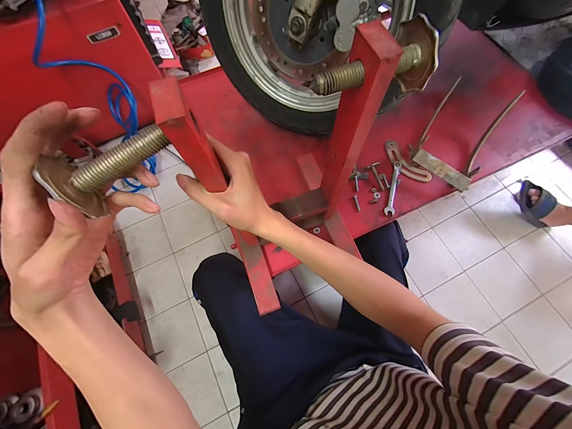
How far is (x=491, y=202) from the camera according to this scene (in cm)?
111.7

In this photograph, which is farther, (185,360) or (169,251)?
(169,251)

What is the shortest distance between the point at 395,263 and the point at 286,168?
12.96 inches

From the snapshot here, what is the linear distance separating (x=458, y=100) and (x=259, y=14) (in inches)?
21.58

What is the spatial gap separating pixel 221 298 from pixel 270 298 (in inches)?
5.43

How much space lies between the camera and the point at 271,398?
1.617ft

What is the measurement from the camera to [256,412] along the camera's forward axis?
1.611 feet

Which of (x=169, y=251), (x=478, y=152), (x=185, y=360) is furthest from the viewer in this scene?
(x=169, y=251)

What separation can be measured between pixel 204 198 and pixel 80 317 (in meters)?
0.159

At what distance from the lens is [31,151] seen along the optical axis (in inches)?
6.10

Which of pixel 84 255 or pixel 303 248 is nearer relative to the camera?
pixel 84 255

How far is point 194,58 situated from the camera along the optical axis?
145.2 cm

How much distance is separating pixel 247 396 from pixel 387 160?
1.969 ft

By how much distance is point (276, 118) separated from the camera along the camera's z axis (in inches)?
23.17

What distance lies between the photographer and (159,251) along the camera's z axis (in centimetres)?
103.7

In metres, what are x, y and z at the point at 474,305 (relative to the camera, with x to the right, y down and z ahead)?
(0.718, 0.345, 0.933)

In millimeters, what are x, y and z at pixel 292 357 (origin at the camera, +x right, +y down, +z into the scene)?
(13, 302, 518)

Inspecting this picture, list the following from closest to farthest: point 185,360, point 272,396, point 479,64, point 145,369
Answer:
point 145,369
point 272,396
point 479,64
point 185,360

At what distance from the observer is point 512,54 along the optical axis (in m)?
0.732

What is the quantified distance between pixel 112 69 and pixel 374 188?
1.083m

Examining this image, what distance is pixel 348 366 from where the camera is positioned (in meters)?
0.504

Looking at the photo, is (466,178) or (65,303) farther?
(466,178)

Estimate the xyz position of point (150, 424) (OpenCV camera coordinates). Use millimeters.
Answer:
(-149, 231, 269)
